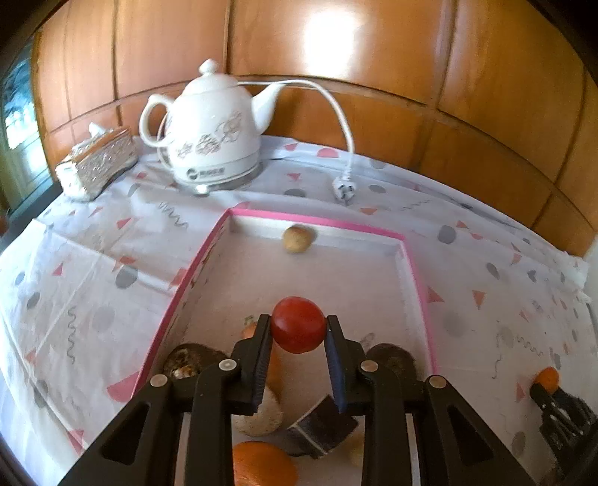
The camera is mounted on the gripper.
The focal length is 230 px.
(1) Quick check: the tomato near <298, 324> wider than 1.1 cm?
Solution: Yes.
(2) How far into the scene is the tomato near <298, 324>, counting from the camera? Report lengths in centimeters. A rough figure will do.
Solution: 10
